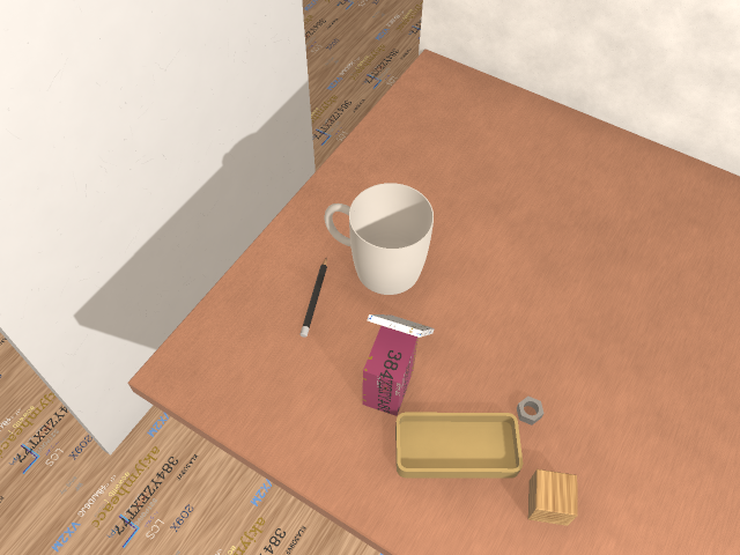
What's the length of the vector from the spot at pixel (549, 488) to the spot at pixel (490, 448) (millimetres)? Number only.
82

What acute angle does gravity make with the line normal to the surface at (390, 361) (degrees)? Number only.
0

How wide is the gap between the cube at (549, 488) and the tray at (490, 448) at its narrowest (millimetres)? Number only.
13

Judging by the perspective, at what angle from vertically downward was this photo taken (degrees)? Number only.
34

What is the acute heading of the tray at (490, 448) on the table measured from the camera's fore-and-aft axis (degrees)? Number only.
89

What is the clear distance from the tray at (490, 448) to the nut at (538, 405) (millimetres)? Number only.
9

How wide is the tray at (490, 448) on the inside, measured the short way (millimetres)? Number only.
59

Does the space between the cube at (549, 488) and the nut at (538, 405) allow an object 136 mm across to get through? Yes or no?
No

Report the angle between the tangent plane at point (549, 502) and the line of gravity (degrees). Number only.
90

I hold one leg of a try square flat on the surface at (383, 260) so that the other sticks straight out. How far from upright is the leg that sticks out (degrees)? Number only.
89

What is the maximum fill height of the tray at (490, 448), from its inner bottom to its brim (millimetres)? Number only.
17

